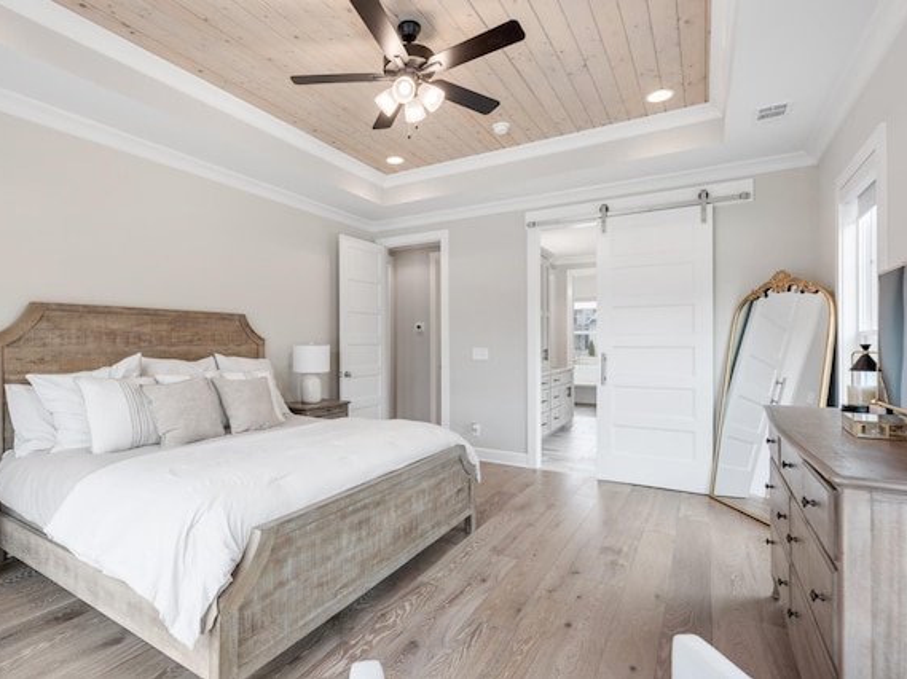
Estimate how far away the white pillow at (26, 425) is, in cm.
267.0
